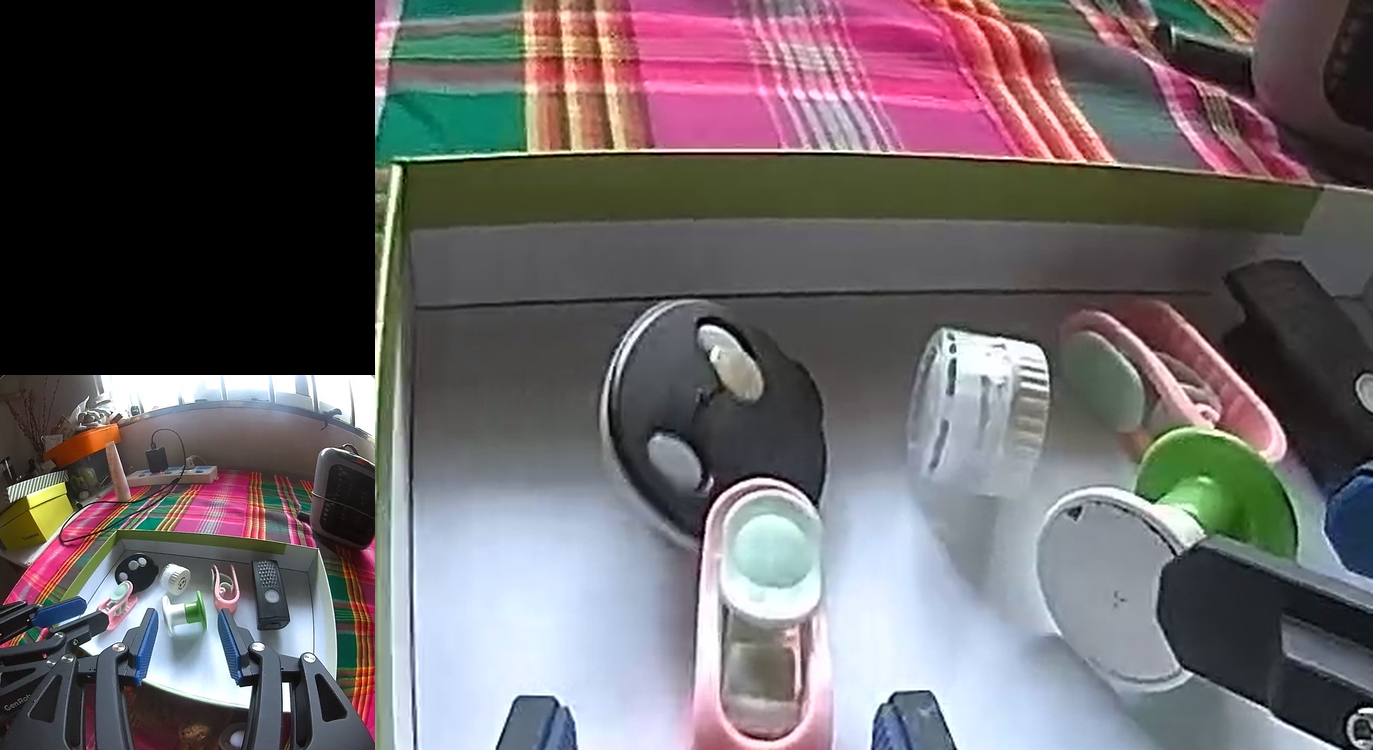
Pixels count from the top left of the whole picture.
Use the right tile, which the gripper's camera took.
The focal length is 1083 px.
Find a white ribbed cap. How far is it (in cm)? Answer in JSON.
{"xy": [978, 407], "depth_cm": 17.0}
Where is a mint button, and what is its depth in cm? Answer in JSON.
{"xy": [769, 564], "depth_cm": 14.7}
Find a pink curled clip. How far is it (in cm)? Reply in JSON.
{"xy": [1171, 371], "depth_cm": 19.1}
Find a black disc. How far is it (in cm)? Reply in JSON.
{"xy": [715, 407], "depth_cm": 16.4}
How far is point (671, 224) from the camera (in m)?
0.20
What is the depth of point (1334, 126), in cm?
29.5
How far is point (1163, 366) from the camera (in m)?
0.20
